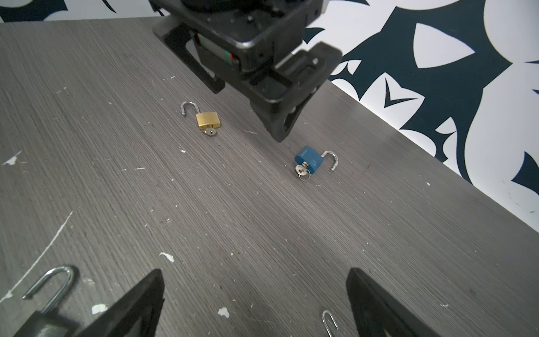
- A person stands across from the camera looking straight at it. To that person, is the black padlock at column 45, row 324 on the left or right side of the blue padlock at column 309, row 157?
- Right
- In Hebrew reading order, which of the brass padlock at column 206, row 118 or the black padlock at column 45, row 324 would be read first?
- The brass padlock
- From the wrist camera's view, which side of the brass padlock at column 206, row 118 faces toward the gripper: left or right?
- Right
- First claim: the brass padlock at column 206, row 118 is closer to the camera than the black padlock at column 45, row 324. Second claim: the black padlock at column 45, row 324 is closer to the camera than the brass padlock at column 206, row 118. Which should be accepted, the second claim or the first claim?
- The second claim
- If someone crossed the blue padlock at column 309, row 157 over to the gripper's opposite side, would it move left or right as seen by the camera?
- Left
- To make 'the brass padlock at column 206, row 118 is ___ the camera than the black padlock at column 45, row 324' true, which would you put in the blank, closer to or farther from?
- Farther from
